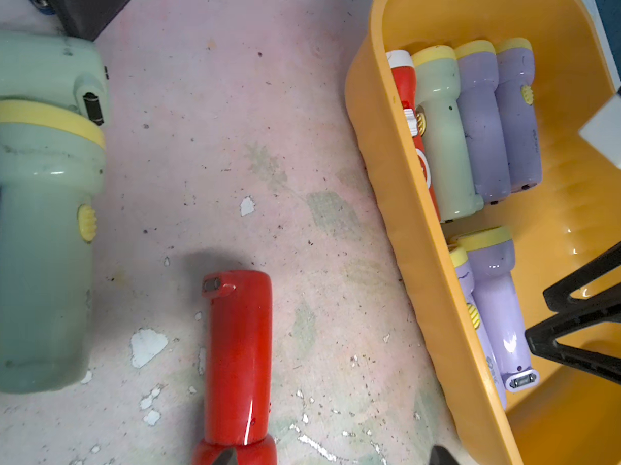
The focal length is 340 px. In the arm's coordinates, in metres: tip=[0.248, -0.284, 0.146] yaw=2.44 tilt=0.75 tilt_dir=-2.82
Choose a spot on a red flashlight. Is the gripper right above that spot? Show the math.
Red flashlight: pixel (237, 354)
Where the gripper would land: (252, 385)
Error right in the picture ≈ -0.009 m
Error up in the picture ≈ 0.015 m
Picture right, in the arm's axes = (cos(yaw), sin(yaw)) = (cos(2.44), sin(2.44)) = (-0.764, 0.645)
Picture up, in the arm's axes = (-sin(yaw), cos(yaw)) = (-0.645, -0.764)
Move = error right * picture right + error up * picture up = -0.009 * (-0.764, 0.645) + 0.015 * (-0.645, -0.764) = (-0.003, -0.017) m
Goal = tip + move = (0.248, -0.284) + (-0.003, -0.017) = (0.245, -0.301) m
Distance to move = sqrt((-0.003)^2 + (-0.017)^2) = 0.017 m
Lined up (within 0.02 m)? 0.017 < 0.02, so yes
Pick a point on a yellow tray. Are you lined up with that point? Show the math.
Yellow tray: pixel (594, 185)
Where the gripper would land: (252, 385)
Error right in the picture ≈ 0.322 m
Error up in the picture ≈ 0.150 m
Picture right, in the arm's axes = (cos(yaw), sin(yaw)) = (cos(2.44), sin(2.44)) = (-0.764, 0.645)
Picture up, in the arm's axes = (-sin(yaw), cos(yaw)) = (-0.645, -0.764)
Move = error right * picture right + error up * picture up = 0.322 * (-0.764, 0.645) + 0.150 * (-0.645, -0.764) = (-0.343, 0.093) m
Goal = tip + move = (0.248, -0.284) + (-0.343, 0.093) = (-0.095, -0.191) m
Distance to move = sqrt((-0.343)^2 + 0.093^2) = 0.355 m
Lined up (within 0.02 m)? 0.355 >= 0.02, so no
